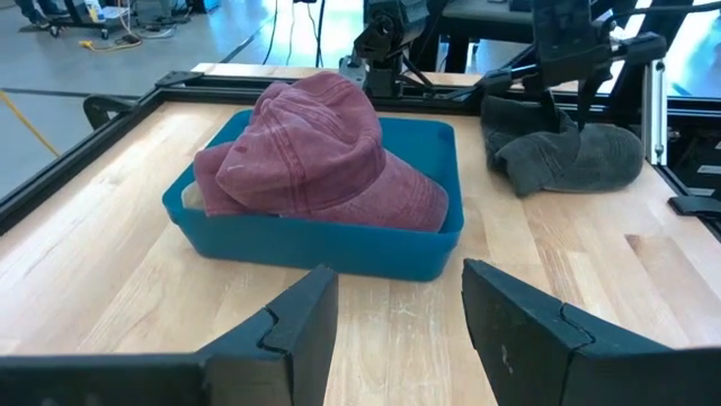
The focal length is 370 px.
[request] distance from camera to the blue tray @ x=338, y=243? Report lengths in inches. Return JSON.
[reply] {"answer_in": 11.7}
[request] sideways offset the blue tray @ x=338, y=243 vs gripper
Report lengths in inches. Return JSON. Count right as positive.
[reply] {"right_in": -1.2}
